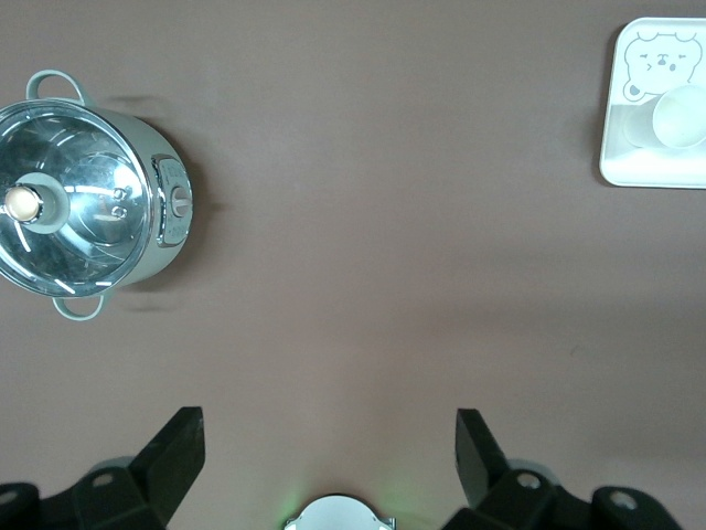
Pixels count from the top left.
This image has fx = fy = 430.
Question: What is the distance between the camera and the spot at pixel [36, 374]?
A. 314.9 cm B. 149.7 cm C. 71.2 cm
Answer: C.

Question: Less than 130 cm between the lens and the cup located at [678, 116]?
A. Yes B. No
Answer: A.

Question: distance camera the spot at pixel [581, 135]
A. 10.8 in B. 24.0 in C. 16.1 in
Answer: B.

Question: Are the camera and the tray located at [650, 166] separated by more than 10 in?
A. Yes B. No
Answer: A.

